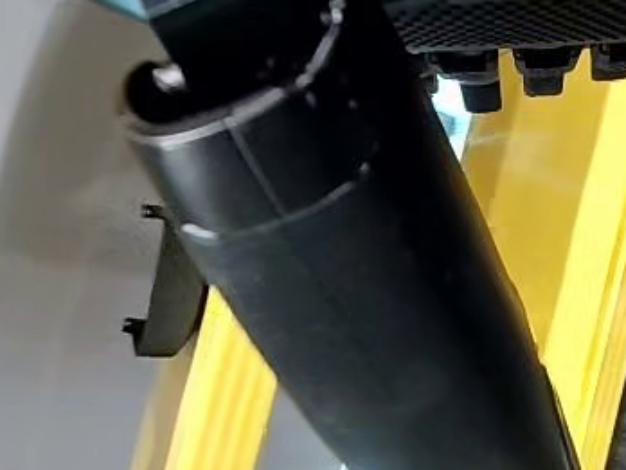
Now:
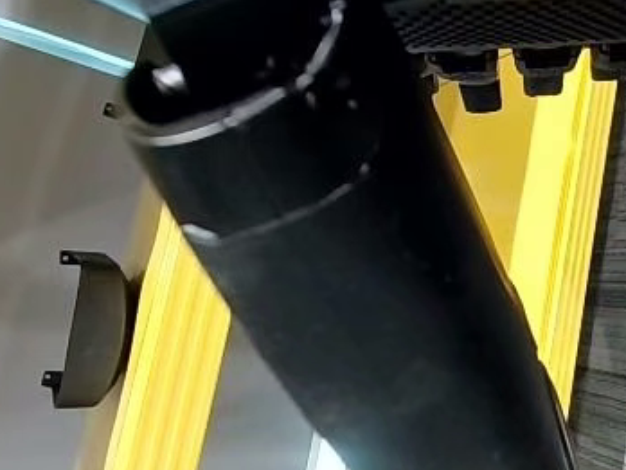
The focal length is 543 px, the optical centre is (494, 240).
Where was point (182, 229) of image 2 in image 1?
on the gripper
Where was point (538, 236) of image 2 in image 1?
[602, 215]
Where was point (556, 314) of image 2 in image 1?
[615, 296]
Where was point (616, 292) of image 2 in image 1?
out of view
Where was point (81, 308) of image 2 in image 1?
[161, 262]
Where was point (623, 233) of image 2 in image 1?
out of view
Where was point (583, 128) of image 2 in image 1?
out of view
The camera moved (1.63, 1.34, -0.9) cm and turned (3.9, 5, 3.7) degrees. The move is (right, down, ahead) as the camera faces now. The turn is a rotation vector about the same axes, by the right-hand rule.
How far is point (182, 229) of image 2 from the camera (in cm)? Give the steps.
In image 1: it moves with the camera, so can't triangulate
Estimated depth ≈ 6.2 cm
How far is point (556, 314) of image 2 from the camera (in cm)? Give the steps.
In image 1: (615, 296)
Lens distortion: small
Without the rotation = (615, 296) rotated by (-3.9, -5, -3.7) degrees = (571, 326)
Parallax in x = 571 - 556 = 15 px
Pixels from centre = 571 - 494 = 77 px
Depth = (focal length × move right - pixels from centre × move ahead) / parallax = (543 × 1.63 - 77 × (-0.9)) / 15 = (885.09 - (-69.3)) / 15 = 954.39 / 15 = 63.6 cm
